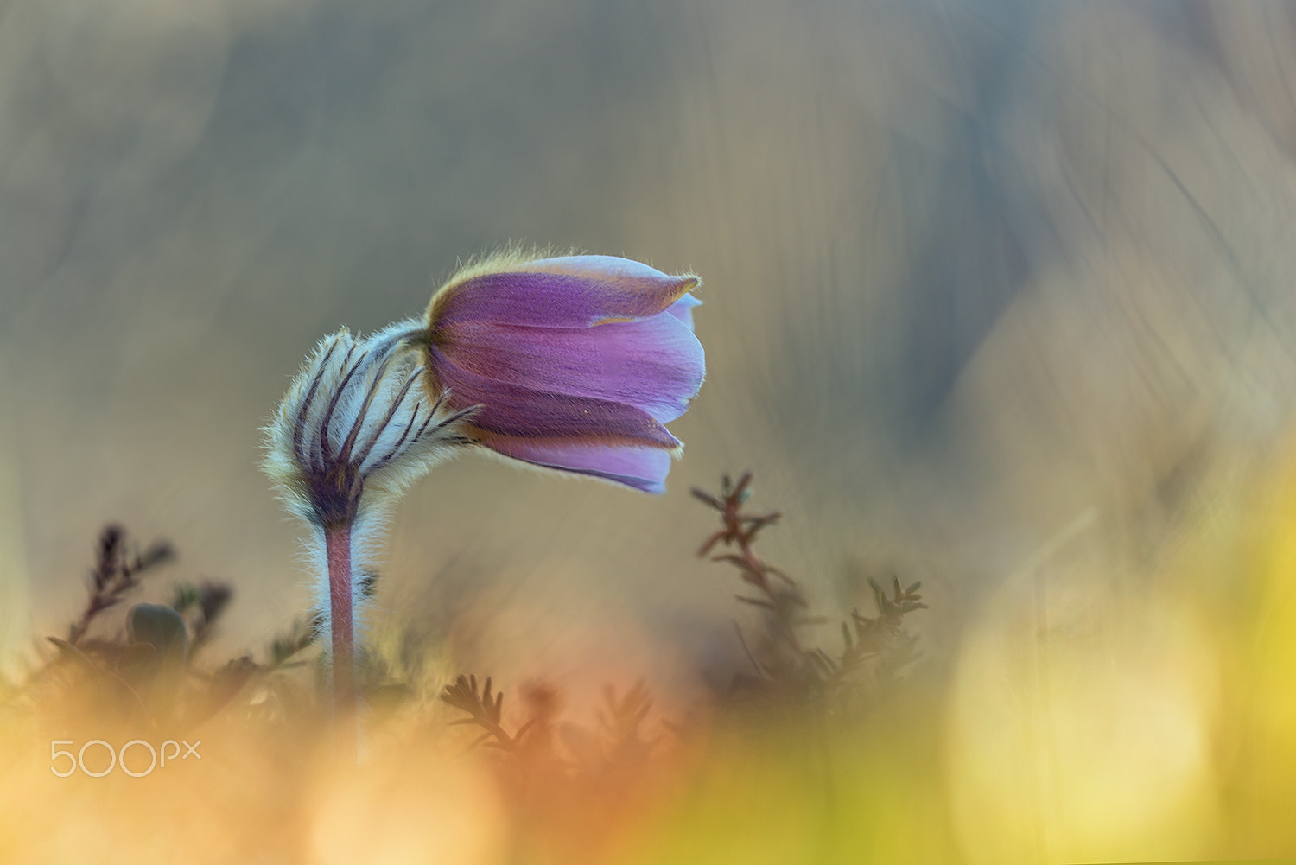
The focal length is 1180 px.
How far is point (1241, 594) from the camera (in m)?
0.114
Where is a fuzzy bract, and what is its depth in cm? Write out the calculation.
Pixel: (355, 429)
Endpoints: (290, 507), (415, 359)
Size in the image = sqrt((415 - 290)^2 + (507 - 359)^2) = 194 px
Physical size ≈ 2.2 cm
Distance from the camera = focal length * physical size / size in the image = 1180 * 2.2 / 194 = 13.4 cm
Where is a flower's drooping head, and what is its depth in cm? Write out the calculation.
Pixel: (568, 362)
Endpoints: (425, 323), (695, 393)
Size in the image = sqrt((695 - 425)^2 + (393 - 323)^2) = 279 px
Physical size ≈ 3.3 cm
Distance from the camera = focal length * physical size / size in the image = 1180 * 3.3 / 279 = 14.0 cm
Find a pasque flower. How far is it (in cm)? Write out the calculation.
Pixel: (487, 393)
Endpoints: (293, 510), (697, 280)
Size in the image = sqrt((697 - 293)^2 + (510 - 280)^2) = 465 px
Physical size ≈ 5.5 cm
Distance from the camera = focal length * physical size / size in the image = 1180 * 5.5 / 465 = 14.0 cm
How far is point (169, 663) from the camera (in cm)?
11.0
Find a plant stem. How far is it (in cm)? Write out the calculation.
Pixel: (342, 639)
Endpoints: (337, 527), (347, 758)
Size in the image = sqrt((347 - 337)^2 + (758 - 527)^2) = 231 px
Physical size ≈ 2.4 cm
Distance from the camera = focal length * physical size / size in the image = 1180 * 2.4 / 231 = 12.3 cm
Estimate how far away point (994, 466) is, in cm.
17.1
